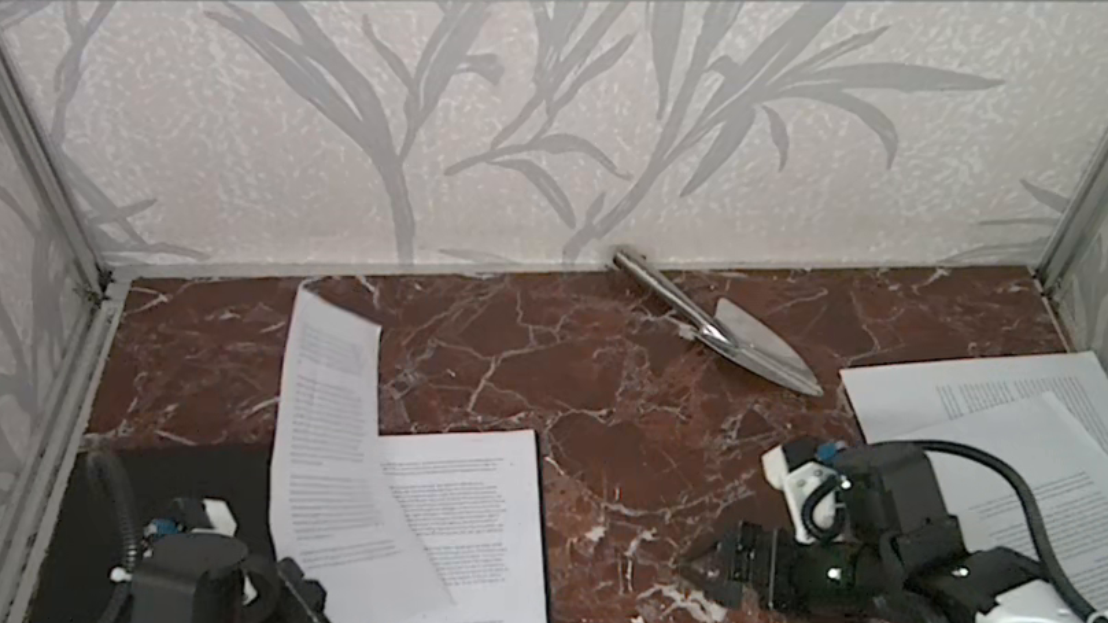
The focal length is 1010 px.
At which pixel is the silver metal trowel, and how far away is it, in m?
(737, 330), 1.168 m
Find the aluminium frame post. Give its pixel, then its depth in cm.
(66, 216), 117.4 cm
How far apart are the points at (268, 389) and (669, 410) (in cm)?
44.8
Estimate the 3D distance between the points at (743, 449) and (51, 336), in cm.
81.6
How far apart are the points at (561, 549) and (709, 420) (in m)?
0.231
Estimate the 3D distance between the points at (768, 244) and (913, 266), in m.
0.185
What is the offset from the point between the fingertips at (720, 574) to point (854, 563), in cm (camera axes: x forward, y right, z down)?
-11.7, 7.9, -3.3
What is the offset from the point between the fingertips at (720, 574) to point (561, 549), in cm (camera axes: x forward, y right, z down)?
12.1, -13.4, 0.1
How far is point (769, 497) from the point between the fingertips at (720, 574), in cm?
19.5
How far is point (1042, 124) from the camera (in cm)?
112.9
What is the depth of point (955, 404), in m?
1.120
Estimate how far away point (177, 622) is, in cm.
58.6
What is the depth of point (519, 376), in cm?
114.3
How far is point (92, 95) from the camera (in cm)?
107.9
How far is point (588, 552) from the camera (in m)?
1.000
